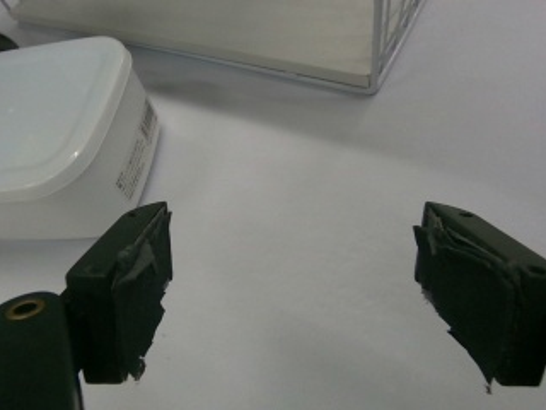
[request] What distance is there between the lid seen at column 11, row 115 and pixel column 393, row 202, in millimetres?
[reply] It comes to 211mm.
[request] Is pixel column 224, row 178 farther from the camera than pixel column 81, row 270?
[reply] yes
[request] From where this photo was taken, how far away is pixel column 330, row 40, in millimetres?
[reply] Roughly 255mm from the viewpoint.
